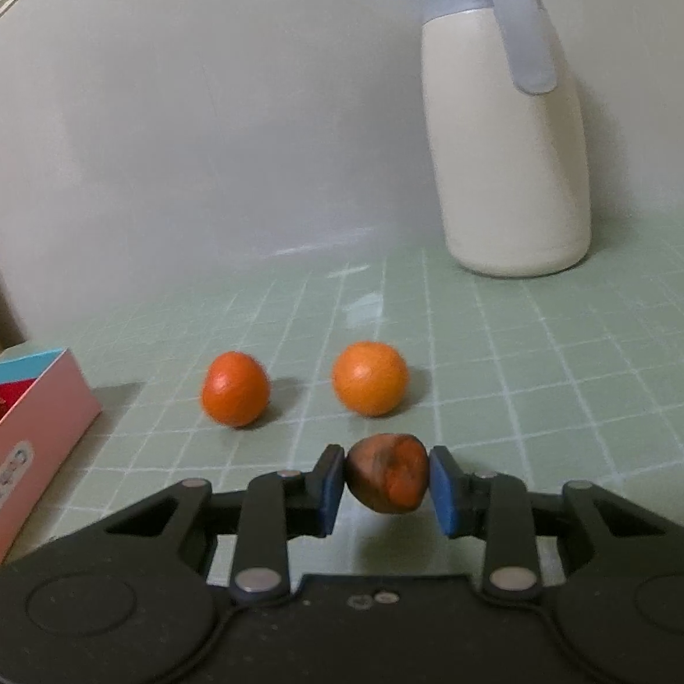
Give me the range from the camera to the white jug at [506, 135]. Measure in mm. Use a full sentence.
The range from the camera to the white jug at [506, 135] is 258 millimeters.

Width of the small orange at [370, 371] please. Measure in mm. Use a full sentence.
From the image, the width of the small orange at [370, 371] is estimated at 38 millimeters.

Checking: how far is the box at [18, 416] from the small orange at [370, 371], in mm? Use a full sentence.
A string stretched from the box at [18, 416] to the small orange at [370, 371] would measure 225 millimeters.

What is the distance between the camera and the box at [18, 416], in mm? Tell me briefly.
The box at [18, 416] is at a depth of 195 millimeters.

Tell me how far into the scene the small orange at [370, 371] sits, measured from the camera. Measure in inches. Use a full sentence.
The z-distance from the camera to the small orange at [370, 371] is 8.1 inches.

